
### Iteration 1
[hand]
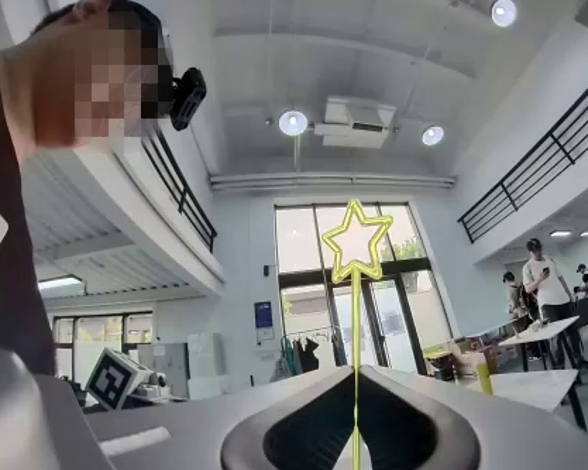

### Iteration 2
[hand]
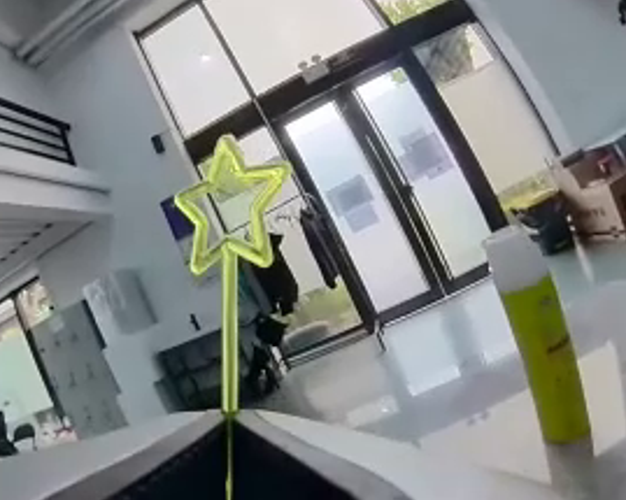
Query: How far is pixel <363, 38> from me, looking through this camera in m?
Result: About 3.5 m.
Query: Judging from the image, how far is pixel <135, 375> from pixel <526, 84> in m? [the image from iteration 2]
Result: About 4.9 m.
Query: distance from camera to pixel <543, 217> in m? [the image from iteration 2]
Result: About 3.1 m.
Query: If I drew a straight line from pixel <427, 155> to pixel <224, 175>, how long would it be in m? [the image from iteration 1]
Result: About 5.6 m.
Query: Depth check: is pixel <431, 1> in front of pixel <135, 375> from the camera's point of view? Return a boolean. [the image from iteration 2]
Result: False
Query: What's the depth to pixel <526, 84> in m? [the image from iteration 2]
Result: About 3.3 m.
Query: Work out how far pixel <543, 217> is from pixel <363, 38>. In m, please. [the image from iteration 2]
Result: About 2.5 m.
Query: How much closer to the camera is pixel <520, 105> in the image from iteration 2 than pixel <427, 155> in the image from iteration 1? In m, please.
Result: 2.0 m.
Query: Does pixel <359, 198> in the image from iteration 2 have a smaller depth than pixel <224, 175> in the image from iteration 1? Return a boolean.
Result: True
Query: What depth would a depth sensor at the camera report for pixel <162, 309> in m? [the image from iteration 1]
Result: About 3.8 m.
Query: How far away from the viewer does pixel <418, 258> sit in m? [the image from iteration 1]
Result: About 4.4 m.
